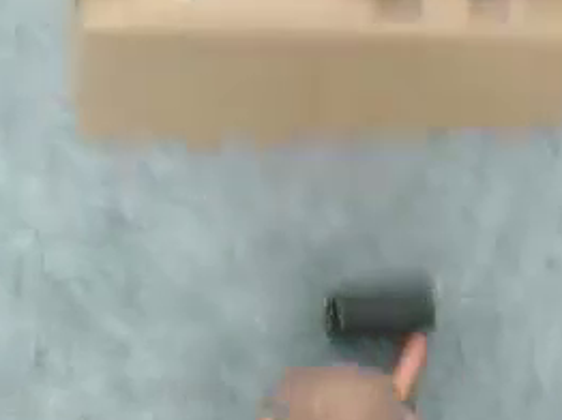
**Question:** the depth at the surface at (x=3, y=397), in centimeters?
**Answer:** 30.1

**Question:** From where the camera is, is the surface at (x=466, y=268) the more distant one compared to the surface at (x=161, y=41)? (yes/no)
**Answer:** yes

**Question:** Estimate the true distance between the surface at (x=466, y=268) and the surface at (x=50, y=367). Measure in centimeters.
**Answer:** 14.7

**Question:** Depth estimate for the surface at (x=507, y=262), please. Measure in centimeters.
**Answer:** 35.3

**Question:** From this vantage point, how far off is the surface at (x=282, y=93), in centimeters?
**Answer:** 32.7

